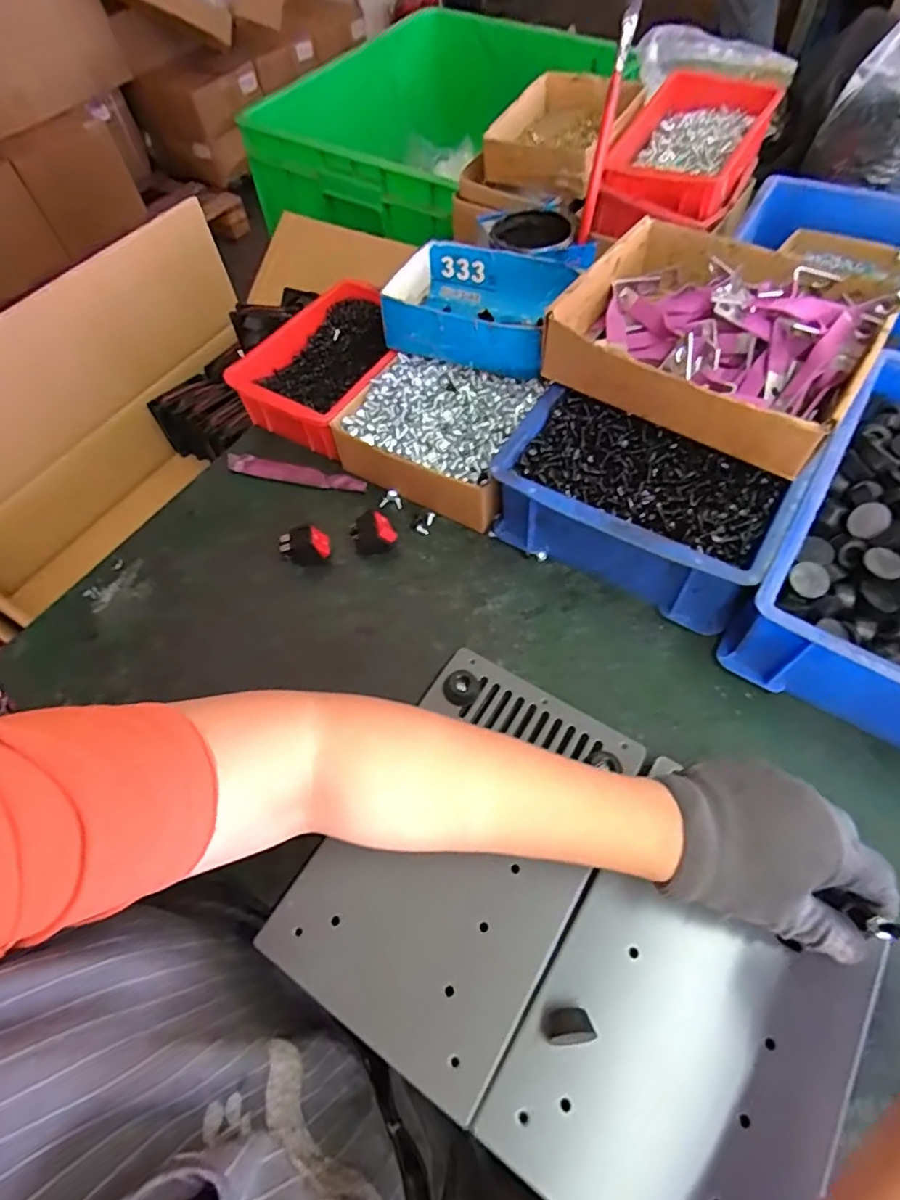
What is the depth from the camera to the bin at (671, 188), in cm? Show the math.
Edge pixels: (682, 70), (617, 238)
Physical size across the view ~ 20.6 cm
Apparent size = sqrt((682 - 617)**2 + (238 - 70)**2) = 180 px
Focal length ~ 580 px
Depth = focal length * physical size / apparent size = 580 * 20.6 / 180 = 66.4 cm
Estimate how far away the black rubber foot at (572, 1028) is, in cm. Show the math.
Edge pixels: (541, 1030), (596, 1030)
Physical size across the view ~ 2.9 cm
Apparent size = 596 - 541 = 55 px
Depth = focal length * physical size / apparent size = 580 * 2.9 / 55 = 30.6 cm
